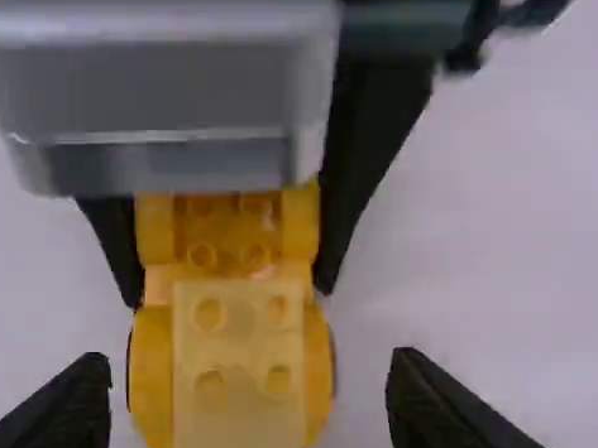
Input: Please report the distance between the fingertips and the pale block near x=238, y=372. Report lengths in centimeters. Number only.
Output: 3.1
